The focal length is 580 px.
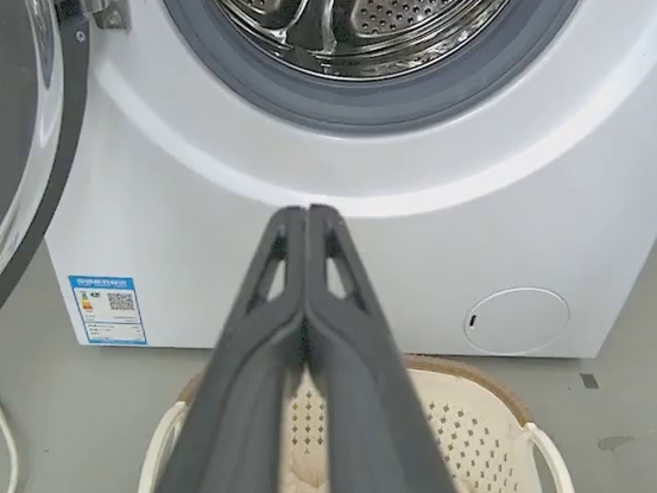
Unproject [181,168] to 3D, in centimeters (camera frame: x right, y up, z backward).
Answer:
(-13.2, 7.0, -51.3)

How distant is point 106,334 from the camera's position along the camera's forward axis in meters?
0.663

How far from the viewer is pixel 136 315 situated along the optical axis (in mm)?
641

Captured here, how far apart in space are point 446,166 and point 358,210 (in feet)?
0.298

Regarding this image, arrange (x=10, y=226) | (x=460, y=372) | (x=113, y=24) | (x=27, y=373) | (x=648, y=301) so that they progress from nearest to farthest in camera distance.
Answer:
(x=10, y=226) < (x=113, y=24) < (x=460, y=372) < (x=27, y=373) < (x=648, y=301)

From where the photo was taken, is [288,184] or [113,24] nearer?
[113,24]

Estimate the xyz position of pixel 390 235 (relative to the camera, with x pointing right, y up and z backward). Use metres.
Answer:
(0.059, 0.010, -0.565)

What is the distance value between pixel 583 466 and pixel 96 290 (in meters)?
0.542

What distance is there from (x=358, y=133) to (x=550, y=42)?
0.580ft

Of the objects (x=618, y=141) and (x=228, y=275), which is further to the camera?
(x=228, y=275)

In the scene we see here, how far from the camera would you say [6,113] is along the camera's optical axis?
1.073ft

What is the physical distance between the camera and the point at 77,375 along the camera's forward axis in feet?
2.228

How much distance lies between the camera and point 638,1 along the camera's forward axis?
433 mm

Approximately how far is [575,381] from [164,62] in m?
0.582

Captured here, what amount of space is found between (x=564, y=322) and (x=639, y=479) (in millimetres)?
171

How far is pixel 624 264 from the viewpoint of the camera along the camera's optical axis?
59.0 cm

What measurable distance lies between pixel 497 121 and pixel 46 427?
0.554 m

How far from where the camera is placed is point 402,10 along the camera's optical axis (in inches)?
30.25

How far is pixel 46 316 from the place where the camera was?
744mm

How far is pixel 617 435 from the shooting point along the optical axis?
2.146 ft

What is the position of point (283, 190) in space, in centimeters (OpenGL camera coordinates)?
(-4.3, 5.2, -54.5)

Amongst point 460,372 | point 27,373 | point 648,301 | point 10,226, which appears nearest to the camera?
point 10,226

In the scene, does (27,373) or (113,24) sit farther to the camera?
(27,373)
